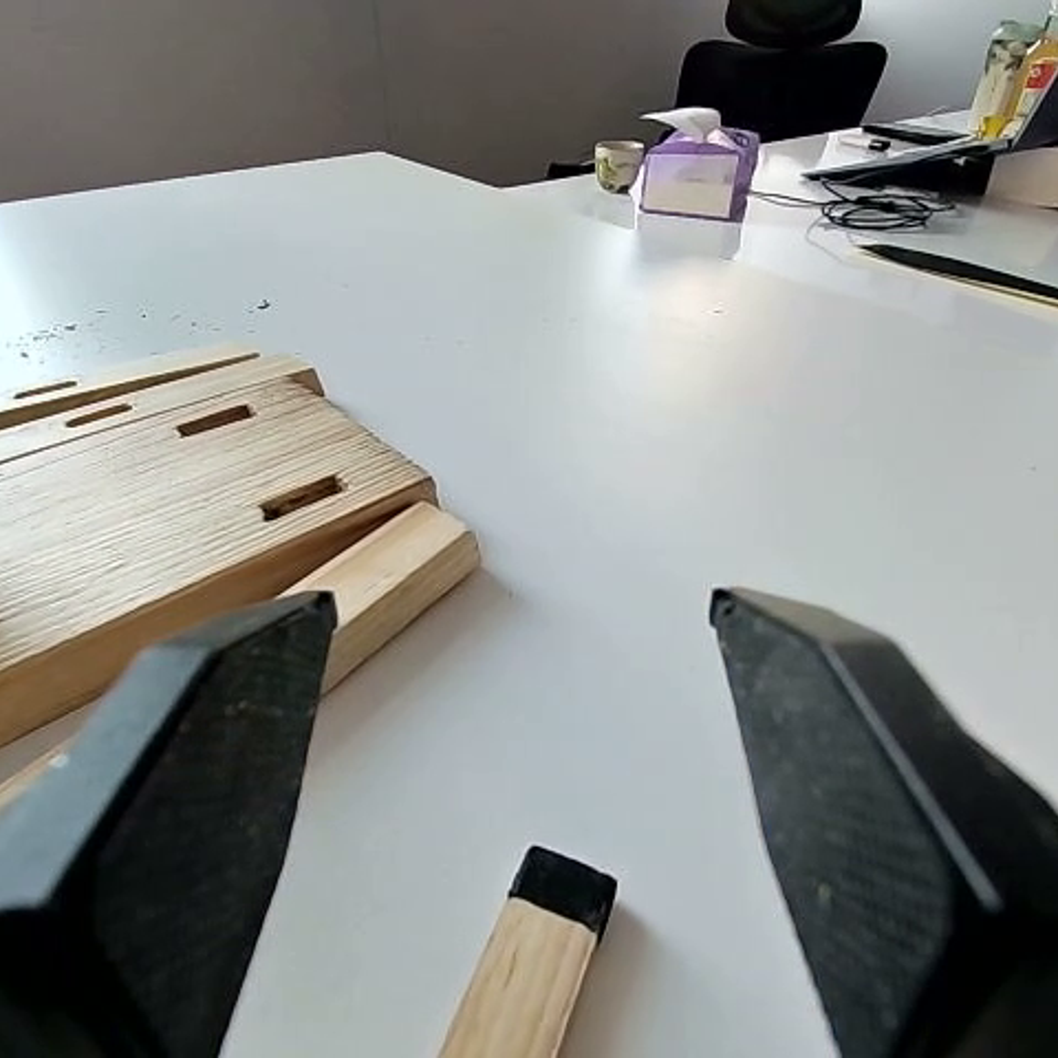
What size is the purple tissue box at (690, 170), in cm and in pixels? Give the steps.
Actual size ~ 10.9 cm
Endpoints: (644, 166), (752, 176)
Size in pixels = sqrt((752 - 644)**2 + (176 - 166)**2) = 108 px
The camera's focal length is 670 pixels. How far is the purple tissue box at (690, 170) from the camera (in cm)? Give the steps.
Distance from the camera = focal length * actual size / size in pixels = 670 * 10.9 / 108 = 67.6 cm
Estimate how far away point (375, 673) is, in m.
0.223
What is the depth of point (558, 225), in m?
0.670
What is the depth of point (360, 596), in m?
0.221
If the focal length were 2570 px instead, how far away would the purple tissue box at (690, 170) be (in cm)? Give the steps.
Distance from the camera = focal length * actual size / size in pixels = 2570 * 10.9 / 108 = 259.4 cm
